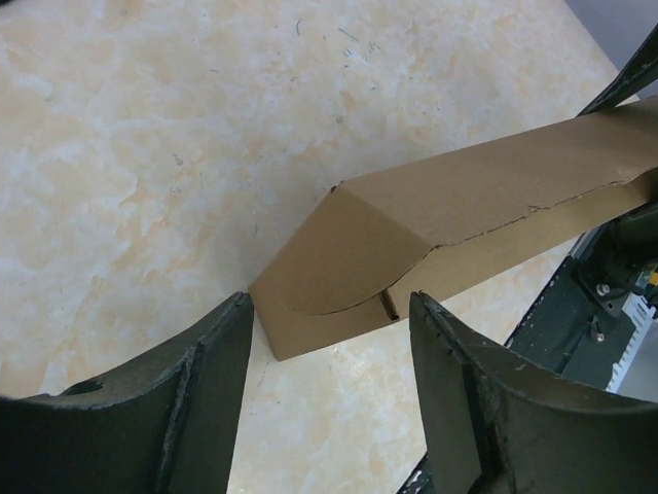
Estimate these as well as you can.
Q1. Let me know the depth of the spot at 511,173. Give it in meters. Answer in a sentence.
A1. The spot at 511,173 lies at roughly 0.197m from the camera.

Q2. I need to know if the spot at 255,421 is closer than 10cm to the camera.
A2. no

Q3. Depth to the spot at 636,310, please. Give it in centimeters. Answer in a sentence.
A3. Along the camera's viewing axis, the spot at 636,310 is 50.6cm out.

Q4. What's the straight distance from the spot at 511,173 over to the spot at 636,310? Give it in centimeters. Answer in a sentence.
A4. The spot at 511,173 and the spot at 636,310 sit about 42.6cm from each other.

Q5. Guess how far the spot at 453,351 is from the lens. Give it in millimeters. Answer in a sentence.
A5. In camera coordinates, the spot at 453,351 has a depth of 96mm.

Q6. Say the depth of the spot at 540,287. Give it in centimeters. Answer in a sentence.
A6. From the lens, the spot at 540,287 is about 46.3cm away.

